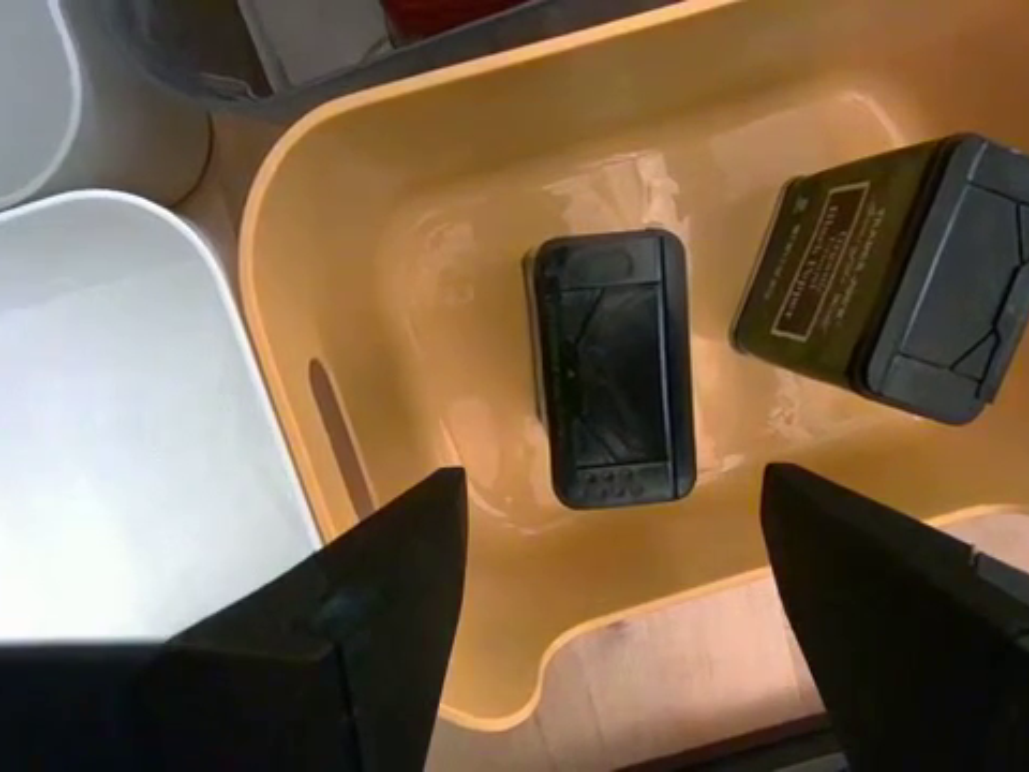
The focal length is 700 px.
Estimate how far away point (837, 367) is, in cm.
15.8
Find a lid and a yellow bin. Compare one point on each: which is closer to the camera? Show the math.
Lid: pixel (997, 221), depth ≈ 14.3 cm
Yellow bin: pixel (644, 121), depth ≈ 20.9 cm
Compare the depths: 14.3 < 20.9
Closer: lid
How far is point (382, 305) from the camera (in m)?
0.216
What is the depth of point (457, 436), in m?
0.229
